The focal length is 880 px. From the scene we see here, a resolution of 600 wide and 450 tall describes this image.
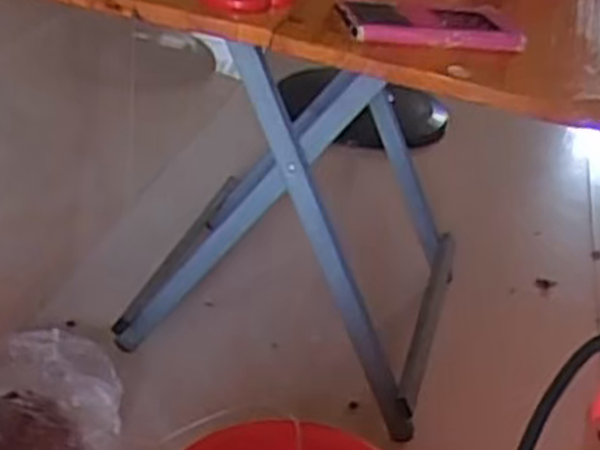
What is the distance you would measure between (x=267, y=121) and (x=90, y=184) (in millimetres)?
573

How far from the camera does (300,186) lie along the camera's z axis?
989 mm

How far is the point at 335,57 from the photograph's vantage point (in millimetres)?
734

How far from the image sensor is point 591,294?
1584 mm

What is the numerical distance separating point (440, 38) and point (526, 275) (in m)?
0.870

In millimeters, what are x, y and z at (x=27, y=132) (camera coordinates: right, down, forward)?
(-370, -126, 1208)

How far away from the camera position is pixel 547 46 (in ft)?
2.835

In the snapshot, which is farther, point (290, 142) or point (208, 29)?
point (290, 142)

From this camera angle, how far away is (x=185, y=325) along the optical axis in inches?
54.05

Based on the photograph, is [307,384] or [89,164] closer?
[307,384]

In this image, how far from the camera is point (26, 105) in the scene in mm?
1162

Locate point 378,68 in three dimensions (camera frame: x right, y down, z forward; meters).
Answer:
(0.066, -0.132, 0.739)

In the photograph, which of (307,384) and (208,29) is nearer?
(208,29)

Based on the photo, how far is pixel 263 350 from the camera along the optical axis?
139.8cm

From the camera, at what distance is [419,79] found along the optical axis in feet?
2.396

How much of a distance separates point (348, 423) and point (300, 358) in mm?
175

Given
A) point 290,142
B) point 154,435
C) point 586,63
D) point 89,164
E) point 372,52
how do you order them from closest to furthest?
point 372,52 → point 586,63 → point 290,142 → point 154,435 → point 89,164

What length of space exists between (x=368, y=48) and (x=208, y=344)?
29.42 inches

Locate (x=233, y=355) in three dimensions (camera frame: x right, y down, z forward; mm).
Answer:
(-105, 207, 1395)

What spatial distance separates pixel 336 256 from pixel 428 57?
1.022 ft

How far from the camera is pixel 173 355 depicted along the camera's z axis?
1.371 meters

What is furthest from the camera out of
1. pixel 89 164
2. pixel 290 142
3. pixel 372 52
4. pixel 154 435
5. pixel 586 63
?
pixel 89 164

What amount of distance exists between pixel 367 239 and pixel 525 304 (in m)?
0.312
